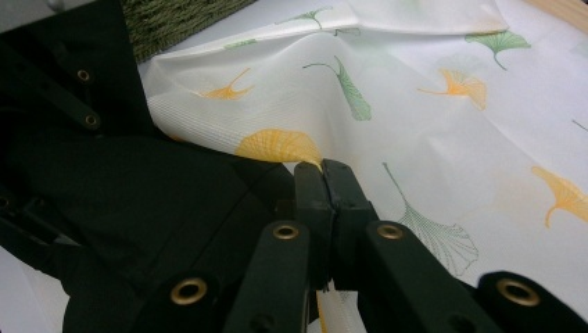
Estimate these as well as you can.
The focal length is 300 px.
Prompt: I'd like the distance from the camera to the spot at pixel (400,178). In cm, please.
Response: about 22.0 cm

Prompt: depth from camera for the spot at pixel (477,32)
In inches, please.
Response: about 11.3 in

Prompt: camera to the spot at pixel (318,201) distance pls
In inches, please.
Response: about 3.2 in

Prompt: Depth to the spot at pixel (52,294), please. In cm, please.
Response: about 19.2 cm

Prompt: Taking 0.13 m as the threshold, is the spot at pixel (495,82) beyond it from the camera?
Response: yes

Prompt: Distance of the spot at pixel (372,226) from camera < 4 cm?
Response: no

